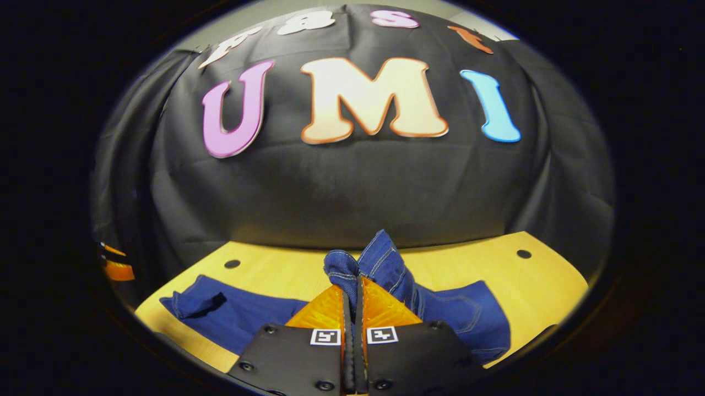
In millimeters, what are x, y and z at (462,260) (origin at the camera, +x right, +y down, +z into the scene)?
(350, 212, 457)

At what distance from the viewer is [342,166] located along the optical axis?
0.434 meters

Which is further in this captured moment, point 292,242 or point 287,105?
point 292,242

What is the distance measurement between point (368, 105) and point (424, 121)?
0.149 meters

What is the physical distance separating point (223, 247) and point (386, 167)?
70.6 centimetres

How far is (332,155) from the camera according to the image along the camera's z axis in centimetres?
42.5

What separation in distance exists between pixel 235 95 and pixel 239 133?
0.545ft

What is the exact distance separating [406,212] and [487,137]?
1.184 feet

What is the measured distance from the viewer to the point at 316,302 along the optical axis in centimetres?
9.3

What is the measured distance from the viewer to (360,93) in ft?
1.200

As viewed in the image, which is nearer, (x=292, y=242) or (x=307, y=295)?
(x=307, y=295)

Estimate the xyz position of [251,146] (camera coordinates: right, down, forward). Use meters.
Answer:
(-0.294, -0.183, 0.425)

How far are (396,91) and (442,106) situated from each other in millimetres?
133

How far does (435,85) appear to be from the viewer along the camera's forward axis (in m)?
0.341

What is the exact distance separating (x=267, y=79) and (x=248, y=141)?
0.755 feet

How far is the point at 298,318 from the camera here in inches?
2.83

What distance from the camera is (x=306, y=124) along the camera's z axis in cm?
39.9

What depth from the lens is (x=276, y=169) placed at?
447mm

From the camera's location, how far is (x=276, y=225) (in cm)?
53.2

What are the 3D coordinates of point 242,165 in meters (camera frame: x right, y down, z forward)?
(-0.337, -0.126, 0.448)
